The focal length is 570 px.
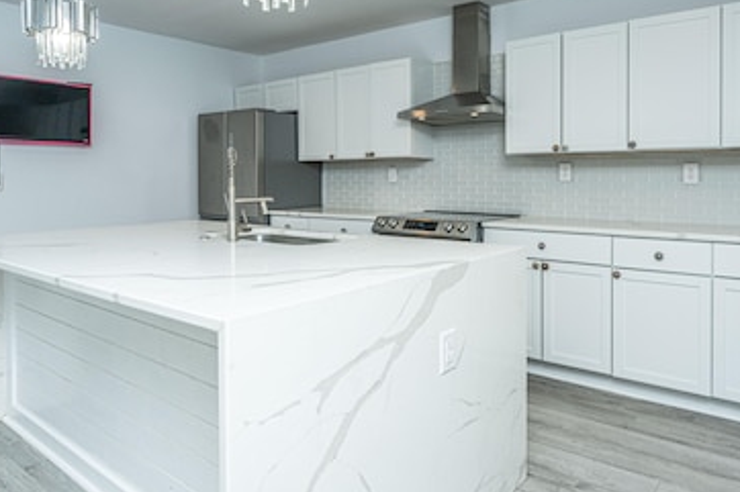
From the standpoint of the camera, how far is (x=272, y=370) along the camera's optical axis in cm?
121

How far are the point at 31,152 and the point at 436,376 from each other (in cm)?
374

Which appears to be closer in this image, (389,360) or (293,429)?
(293,429)

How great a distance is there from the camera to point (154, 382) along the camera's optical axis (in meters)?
1.96

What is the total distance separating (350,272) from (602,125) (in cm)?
220

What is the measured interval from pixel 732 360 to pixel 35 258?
2927 millimetres

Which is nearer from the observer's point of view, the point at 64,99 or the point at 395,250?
the point at 395,250

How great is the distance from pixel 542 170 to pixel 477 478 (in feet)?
7.64

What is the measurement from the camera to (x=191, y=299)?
4.25ft

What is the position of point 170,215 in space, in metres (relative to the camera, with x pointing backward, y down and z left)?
(-5.01, -0.29, 1.71)

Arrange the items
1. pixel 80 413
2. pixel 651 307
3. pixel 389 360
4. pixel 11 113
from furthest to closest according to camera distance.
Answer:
pixel 11 113, pixel 651 307, pixel 80 413, pixel 389 360

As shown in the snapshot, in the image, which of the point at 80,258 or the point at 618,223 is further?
the point at 618,223

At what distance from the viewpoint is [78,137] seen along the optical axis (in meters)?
4.28

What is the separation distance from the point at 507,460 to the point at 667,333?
124 centimetres

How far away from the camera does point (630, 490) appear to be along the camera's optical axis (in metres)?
2.16

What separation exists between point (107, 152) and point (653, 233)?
3968 millimetres

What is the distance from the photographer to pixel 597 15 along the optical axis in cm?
339

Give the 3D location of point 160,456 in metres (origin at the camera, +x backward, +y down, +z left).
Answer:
(-1.97, 0.68, 0.68)

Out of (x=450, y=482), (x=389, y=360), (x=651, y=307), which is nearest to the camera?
(x=389, y=360)

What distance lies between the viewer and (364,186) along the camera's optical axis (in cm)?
482

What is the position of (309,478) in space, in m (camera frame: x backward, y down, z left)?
(-1.33, 0.51, 0.13)

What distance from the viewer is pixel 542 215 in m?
3.73

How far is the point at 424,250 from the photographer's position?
2057mm
